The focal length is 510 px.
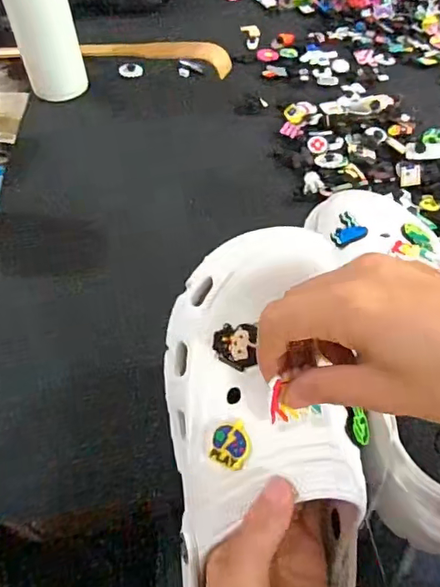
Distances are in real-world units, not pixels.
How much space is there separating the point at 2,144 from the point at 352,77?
0.436m

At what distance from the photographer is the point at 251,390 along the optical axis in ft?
0.915

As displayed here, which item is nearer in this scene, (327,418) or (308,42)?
(327,418)

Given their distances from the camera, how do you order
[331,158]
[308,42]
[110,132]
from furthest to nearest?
[308,42]
[110,132]
[331,158]

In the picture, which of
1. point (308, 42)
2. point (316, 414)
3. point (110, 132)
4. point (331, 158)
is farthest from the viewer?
point (308, 42)

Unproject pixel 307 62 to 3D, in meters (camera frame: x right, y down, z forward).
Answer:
(0.115, -0.304, 0.639)

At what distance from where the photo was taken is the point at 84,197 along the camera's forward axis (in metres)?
0.538

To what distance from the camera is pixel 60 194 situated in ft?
1.749

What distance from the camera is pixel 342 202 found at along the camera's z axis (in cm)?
37.9

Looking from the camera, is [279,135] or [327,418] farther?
[279,135]

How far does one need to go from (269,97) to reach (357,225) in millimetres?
305

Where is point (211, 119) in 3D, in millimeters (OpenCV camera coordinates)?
(-10, -204, 581)

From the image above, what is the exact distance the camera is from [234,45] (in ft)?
2.218

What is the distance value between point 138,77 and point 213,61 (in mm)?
134

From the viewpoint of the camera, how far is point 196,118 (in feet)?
1.930

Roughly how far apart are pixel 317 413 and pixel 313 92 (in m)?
0.460

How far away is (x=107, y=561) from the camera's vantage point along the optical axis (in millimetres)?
550

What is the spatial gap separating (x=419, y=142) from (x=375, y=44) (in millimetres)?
233

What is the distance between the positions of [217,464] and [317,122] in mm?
417

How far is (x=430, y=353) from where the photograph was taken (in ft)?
0.644

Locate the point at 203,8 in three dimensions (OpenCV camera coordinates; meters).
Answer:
(-0.025, -0.434, 0.742)

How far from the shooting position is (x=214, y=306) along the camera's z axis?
0.937 feet

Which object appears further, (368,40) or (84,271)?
(368,40)
